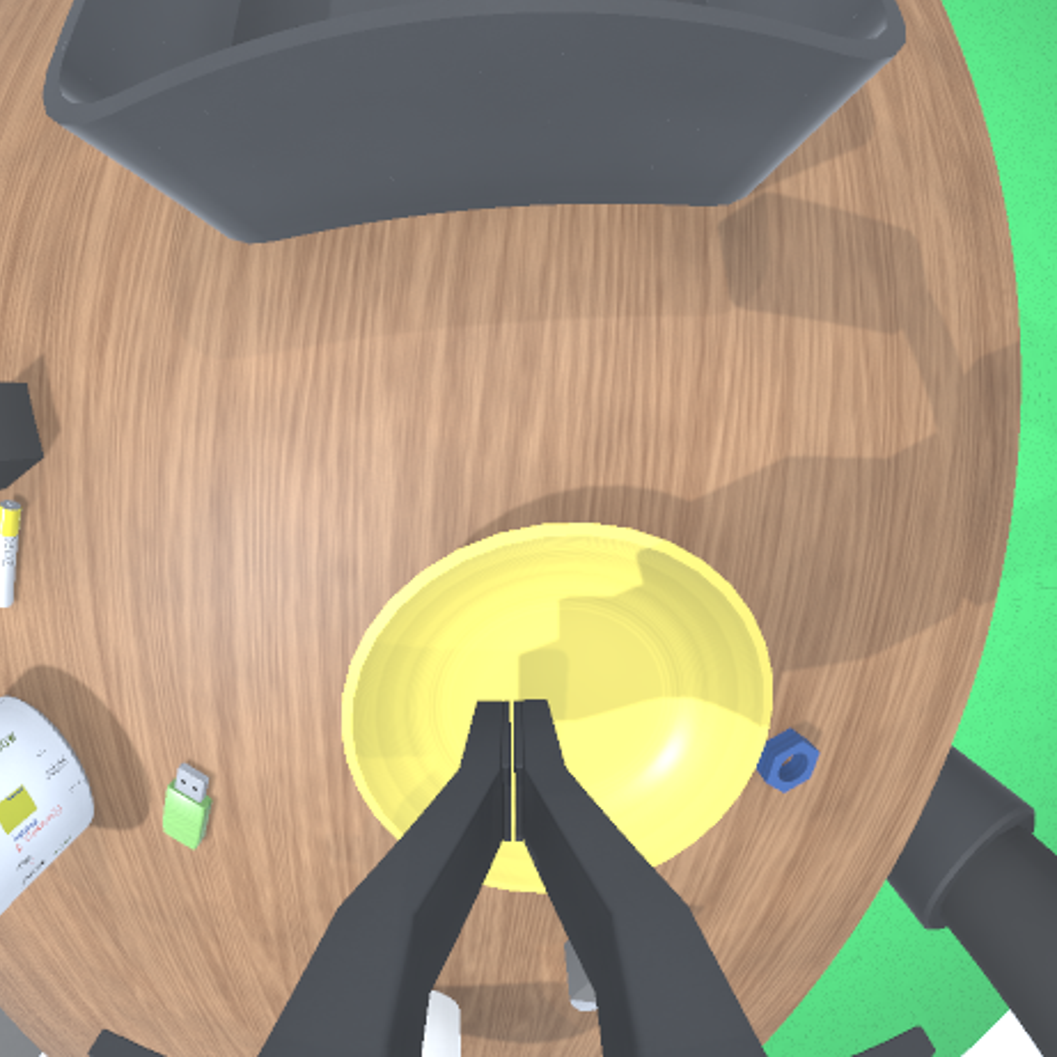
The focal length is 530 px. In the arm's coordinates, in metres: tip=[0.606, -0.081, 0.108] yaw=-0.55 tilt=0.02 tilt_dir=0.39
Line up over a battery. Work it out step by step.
Battery: pixel (5, 553)
Where the gripper would land: (511, 700)
Gap right in the image ≈ -0.197 m
Gap up in the image ≈ 0.044 m
Image right, in the arm's axes = (cos(yaw), sin(yaw)) = (cos(-0.55), sin(-0.55)) = (0.853, -0.523)
Image up, in the arm's axes = (-sin(yaw), cos(yaw)) = (0.523, 0.853)
Move = gap right × image right + gap up × image up = -0.197 × (0.853, -0.523) + 0.044 × (0.523, 0.853) = (-0.145, 0.141) m
Target = tip + move = (0.606, -0.081) + (-0.145, 0.141) = (0.461, 0.060) m
Length of the move = √((-0.145)² + 0.141²) = 0.202 m
Lined up to begin with (within 0.02 m)? 0.202 ≥ 0.02, so no
